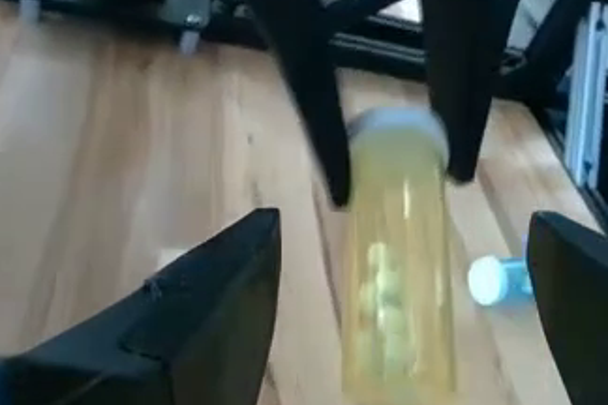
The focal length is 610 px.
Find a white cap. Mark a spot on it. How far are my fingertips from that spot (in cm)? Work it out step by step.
Where the fingertips would meet: pixel (417, 240), depth ≈ 11.0 cm
White cap: pixel (488, 278), depth ≈ 34.9 cm
Ahead = object depth - fingertip depth = 34.9 - 11.0 = 23.9 cm
Right of the fingertips ≈ 6.4 cm
Down from the fingertips ≈ 6.4 cm
Distance = √(ahead² + right² + down²) = √(23.9² + 6.4² + 6.4²) = 25.6 cm
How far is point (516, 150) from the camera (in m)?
0.50
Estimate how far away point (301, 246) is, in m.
0.34
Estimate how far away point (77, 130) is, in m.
0.35
